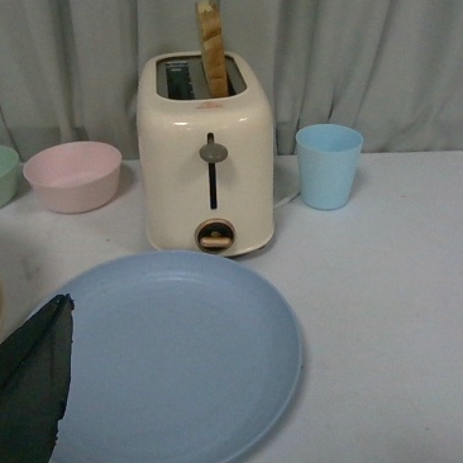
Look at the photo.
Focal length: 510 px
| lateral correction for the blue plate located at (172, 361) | left |
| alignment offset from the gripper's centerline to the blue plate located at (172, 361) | left by 4.4 centimeters / down by 25.6 centimeters |
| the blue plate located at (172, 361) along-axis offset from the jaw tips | 20.3 centimeters |
